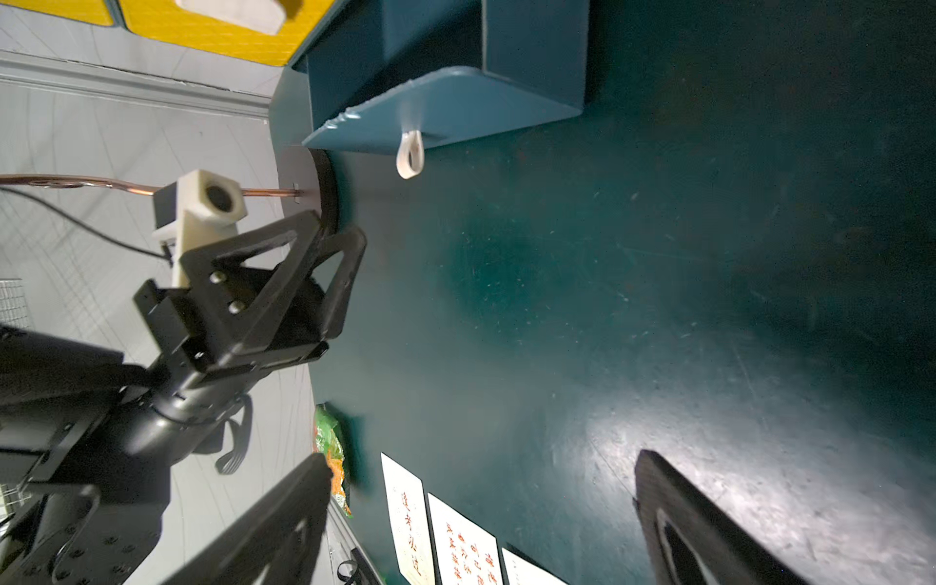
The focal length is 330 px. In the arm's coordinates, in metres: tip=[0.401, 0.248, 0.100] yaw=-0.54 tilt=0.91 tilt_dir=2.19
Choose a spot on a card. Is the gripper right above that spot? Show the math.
Card: pixel (404, 486)
Where the gripper would land: (625, 386)
Offset right in the picture ≈ -0.229 m
Offset up in the picture ≈ -0.186 m
Picture right, in the arm's axes = (cos(yaw), sin(yaw)) = (cos(-0.54), sin(-0.54)) = (0.858, -0.514)
Picture up, in the arm's axes = (-sin(yaw), cos(yaw)) = (0.514, 0.858)
Move = offset right · picture right + offset up · picture up = -0.229 · (0.858, -0.514) + (-0.186) · (0.514, 0.858) = (-0.292, -0.042) m
New position = tip + move = (0.401, 0.248) + (-0.292, -0.042) = (0.109, 0.206) m
Length of the move = √((-0.292)² + (-0.042)²) = 0.295 m
Lined up (within 0.02 m)? 0.295 ≥ 0.02, so no
